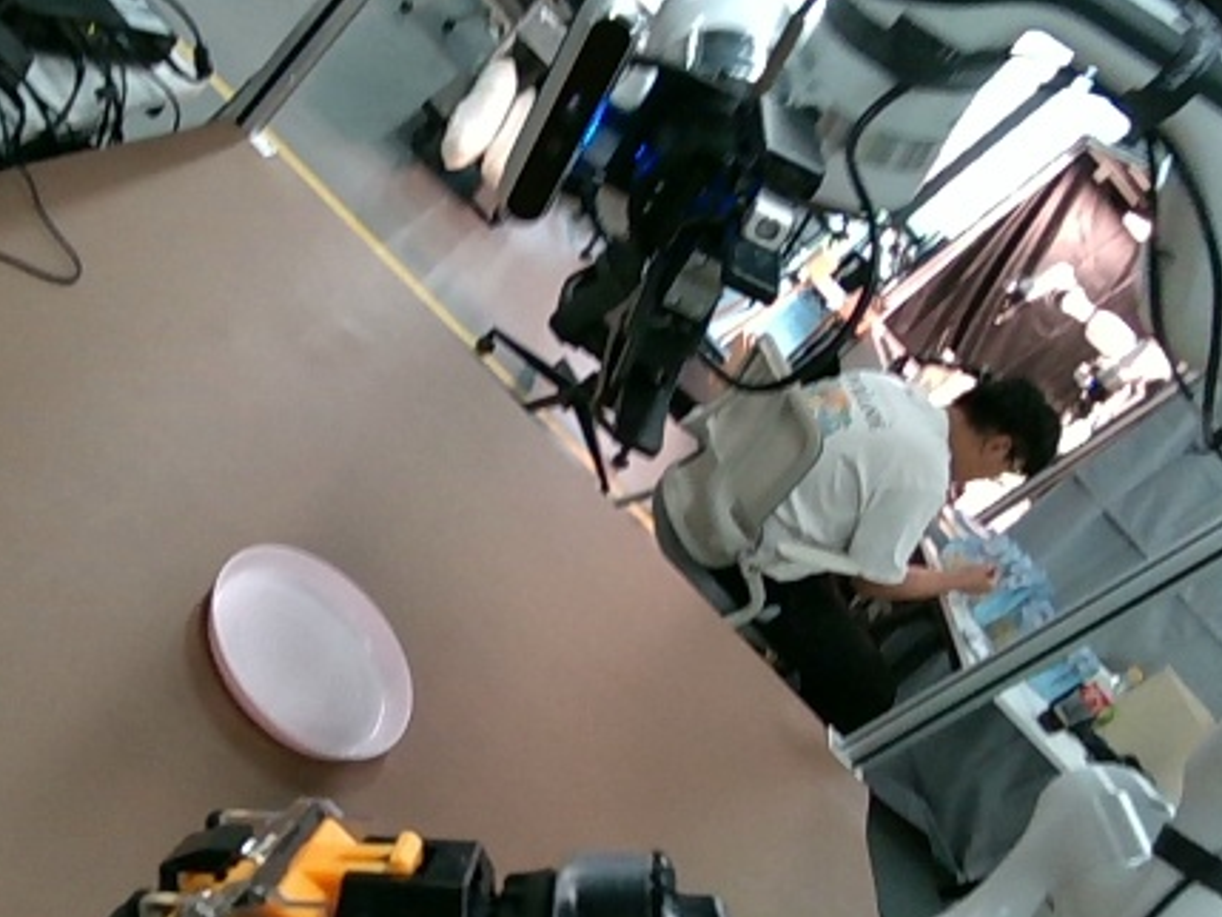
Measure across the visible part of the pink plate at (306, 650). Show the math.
Physical size ≈ 18.3 cm
Opposite edges: (224, 571), (395, 742)
Size in the image = √((395 − 224)² + (742 − 571)²) = 242 px
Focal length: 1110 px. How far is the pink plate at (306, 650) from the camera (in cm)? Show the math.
Distance = focal length × physical size / size in the image = 1110 × 18.3 / 242 = 83.9 cm
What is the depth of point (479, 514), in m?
1.207
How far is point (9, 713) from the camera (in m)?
0.636
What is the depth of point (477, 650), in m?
1.037
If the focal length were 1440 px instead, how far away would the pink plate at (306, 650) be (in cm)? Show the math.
Distance = focal length × physical size / size in the image = 1440 × 18.3 / 242 = 108.9 cm
